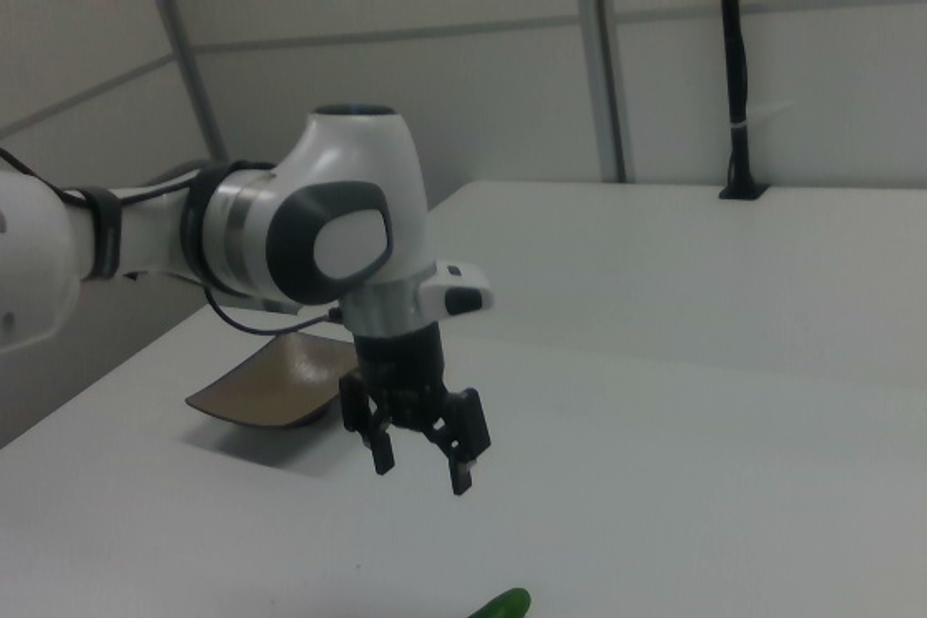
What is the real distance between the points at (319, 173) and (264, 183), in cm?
4.0
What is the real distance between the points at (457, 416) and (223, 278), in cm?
22.7
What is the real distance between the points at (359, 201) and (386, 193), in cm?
4.3
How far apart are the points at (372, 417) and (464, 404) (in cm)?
10.4
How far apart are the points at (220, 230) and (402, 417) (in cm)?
24.9
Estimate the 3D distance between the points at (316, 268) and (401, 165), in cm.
11.9
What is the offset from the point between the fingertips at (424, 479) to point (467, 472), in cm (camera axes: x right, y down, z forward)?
4.3, -0.9, -4.0
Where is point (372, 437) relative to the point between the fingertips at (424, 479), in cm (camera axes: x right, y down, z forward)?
-4.7, -4.0, -0.8
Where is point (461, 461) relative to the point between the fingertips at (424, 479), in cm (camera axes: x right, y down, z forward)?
3.8, -2.0, -5.0
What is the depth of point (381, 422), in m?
0.92
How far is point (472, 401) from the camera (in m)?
0.88
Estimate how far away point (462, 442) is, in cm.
88.3
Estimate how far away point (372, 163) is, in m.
0.77
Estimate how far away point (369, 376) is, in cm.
87.0
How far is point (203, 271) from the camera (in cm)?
77.5
